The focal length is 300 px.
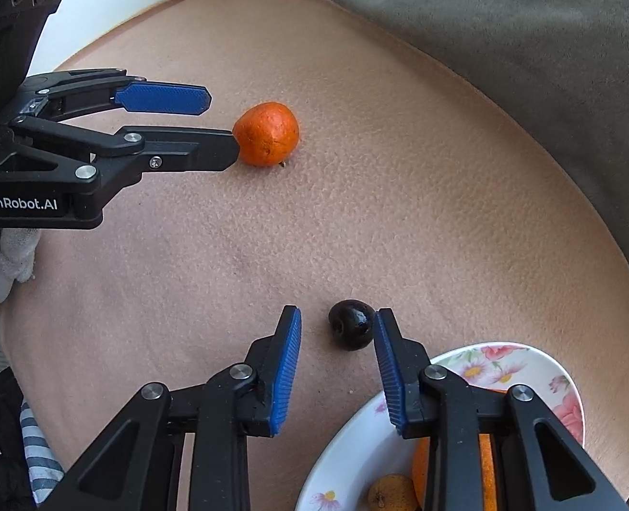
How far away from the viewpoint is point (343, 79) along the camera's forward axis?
203 millimetres

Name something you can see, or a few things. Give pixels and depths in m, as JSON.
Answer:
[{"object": "flowered plate", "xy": [547, 370], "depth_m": 0.115}, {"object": "dark plum", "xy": [351, 324], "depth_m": 0.133}, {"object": "mandarin", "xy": [265, 133], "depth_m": 0.150}]

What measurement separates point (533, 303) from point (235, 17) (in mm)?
379

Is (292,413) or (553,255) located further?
(553,255)

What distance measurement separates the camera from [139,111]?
0.425ft

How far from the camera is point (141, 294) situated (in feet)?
0.477

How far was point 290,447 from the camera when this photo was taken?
0.125m

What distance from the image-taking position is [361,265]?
159 mm

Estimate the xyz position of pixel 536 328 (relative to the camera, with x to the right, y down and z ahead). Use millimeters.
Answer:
(143, 50, 149)

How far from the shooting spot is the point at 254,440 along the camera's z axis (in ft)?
0.410

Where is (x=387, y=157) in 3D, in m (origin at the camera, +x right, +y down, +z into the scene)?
(0.047, -0.063, 0.180)

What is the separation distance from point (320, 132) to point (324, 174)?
34 millimetres

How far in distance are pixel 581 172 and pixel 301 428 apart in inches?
10.44

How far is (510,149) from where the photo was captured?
0.606ft

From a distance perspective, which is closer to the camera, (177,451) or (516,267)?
(177,451)

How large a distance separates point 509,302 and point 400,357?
0.382ft

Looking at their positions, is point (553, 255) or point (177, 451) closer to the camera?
point (177, 451)

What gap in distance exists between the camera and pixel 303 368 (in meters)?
0.140
